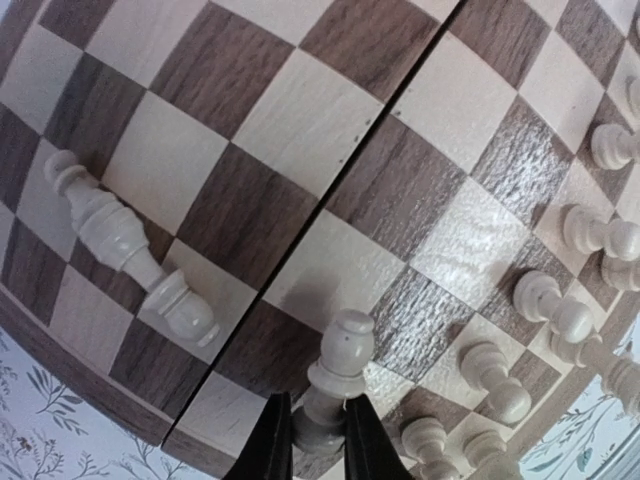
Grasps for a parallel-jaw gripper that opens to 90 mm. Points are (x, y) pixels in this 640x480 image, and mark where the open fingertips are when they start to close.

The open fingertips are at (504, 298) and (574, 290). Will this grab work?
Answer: Yes

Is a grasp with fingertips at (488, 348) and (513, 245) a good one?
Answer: No

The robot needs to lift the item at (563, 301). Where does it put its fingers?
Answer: [[537, 339], [542, 258]]

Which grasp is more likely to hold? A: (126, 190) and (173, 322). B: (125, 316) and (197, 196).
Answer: B

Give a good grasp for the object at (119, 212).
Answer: [[102, 281], [174, 194]]

